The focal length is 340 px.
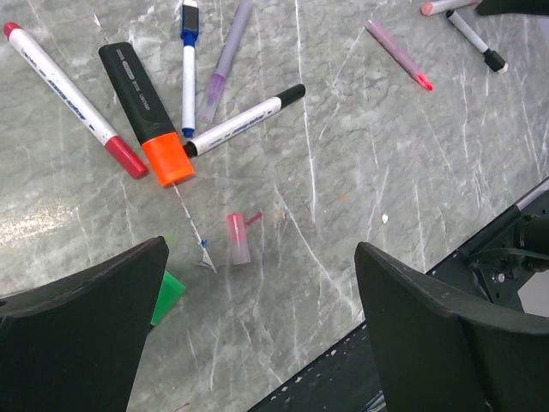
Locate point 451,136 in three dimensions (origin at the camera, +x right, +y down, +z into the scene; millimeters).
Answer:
(207, -84, 387)

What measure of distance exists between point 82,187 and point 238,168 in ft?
0.37

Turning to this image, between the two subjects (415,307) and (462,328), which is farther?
(415,307)

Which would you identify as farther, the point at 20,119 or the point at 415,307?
the point at 20,119

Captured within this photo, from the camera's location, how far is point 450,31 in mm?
410

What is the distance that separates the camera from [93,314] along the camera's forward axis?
91mm

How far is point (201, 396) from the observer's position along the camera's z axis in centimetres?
24.2

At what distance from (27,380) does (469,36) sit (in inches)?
20.49

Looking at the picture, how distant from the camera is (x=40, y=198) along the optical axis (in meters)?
0.21

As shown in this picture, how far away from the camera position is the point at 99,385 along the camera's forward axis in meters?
0.09

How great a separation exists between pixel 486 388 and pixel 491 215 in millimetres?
409

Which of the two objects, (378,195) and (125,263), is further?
(378,195)

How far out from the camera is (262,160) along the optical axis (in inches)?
11.16

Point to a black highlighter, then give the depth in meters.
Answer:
(133, 81), 0.235 meters

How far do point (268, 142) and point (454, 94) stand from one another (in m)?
0.26

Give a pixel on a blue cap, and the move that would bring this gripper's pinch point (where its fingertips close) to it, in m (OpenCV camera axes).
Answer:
(190, 15), offset (-0.059, -0.169, 0.111)

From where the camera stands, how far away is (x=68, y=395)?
0.08 metres

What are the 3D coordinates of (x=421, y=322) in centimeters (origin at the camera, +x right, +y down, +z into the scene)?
(3.6, 2.8, 8.2)

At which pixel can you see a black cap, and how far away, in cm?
[293,93], 29.4 cm

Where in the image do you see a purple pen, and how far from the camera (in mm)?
(226,64), 271 mm

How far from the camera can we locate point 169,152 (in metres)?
0.24
